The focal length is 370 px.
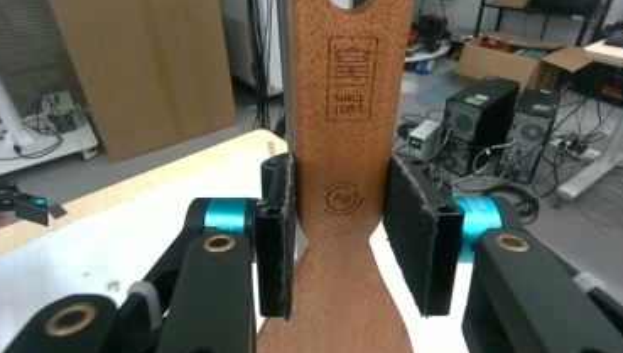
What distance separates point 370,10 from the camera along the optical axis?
7.4 centimetres

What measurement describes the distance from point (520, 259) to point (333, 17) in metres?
0.057

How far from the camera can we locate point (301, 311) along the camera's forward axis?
0.335 ft

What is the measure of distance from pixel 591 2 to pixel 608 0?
91 millimetres

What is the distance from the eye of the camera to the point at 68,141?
1.973m

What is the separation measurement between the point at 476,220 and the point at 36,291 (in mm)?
591

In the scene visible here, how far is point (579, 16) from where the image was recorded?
2342 mm

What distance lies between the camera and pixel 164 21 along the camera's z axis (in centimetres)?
177.5

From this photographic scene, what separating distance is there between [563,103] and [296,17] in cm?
278.7

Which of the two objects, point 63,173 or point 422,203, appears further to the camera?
point 63,173

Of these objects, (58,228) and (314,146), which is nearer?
(314,146)

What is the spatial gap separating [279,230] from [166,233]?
55.0cm

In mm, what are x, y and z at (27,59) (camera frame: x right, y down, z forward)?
(-1745, -717, 2188)

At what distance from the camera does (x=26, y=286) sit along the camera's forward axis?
1.612 ft

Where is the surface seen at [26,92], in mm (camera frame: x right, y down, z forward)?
(-1805, -534, 2253)

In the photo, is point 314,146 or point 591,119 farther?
point 591,119

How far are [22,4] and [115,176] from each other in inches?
48.55

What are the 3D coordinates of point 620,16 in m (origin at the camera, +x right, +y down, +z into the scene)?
(1.902, -0.989, 2.273)

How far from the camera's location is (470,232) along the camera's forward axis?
7.7 centimetres

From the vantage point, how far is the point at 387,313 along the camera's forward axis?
106 millimetres

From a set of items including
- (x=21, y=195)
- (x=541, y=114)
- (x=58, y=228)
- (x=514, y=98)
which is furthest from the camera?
(x=514, y=98)

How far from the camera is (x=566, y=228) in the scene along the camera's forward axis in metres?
1.458

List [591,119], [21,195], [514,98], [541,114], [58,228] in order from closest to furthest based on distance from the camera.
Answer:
[21,195] → [58,228] → [541,114] → [514,98] → [591,119]
